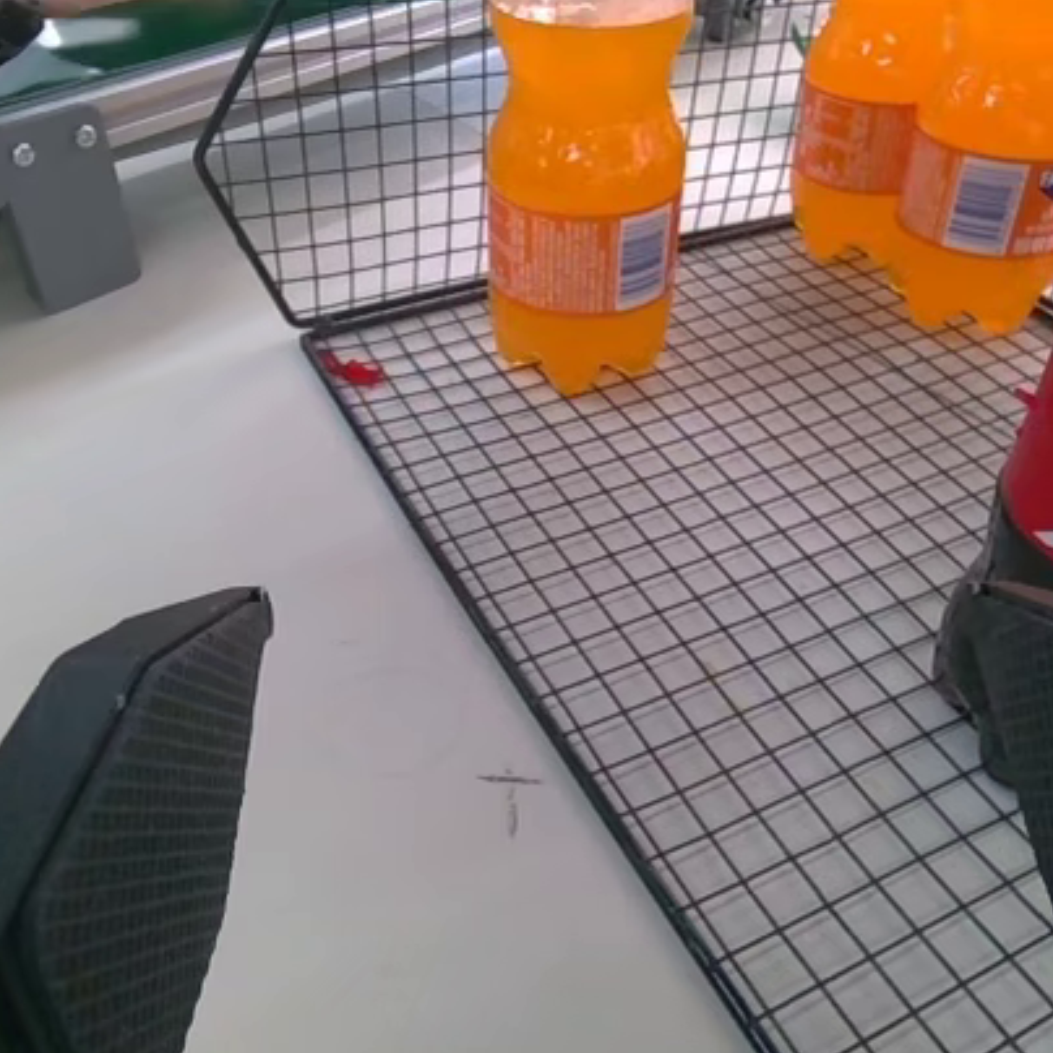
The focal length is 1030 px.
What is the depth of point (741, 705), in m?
0.250
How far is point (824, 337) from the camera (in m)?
0.374
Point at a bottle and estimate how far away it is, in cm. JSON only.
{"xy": [587, 11], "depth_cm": 27.5}
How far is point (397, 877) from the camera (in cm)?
21.5
